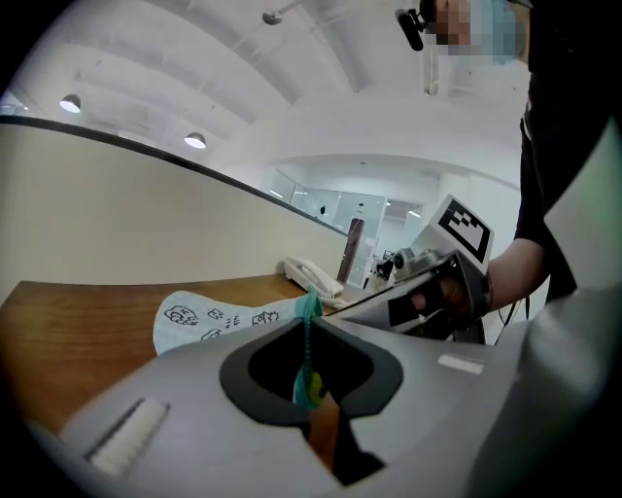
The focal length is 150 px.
Camera distance of pixel column 325, row 144?
That's 7 ft.
Camera distance of pixel column 321, row 151?
That's 7 ft.
Camera distance of pixel column 396, row 222?
That's 12 ft.
Camera distance of pixel column 364, row 271?
That's 12 ft.
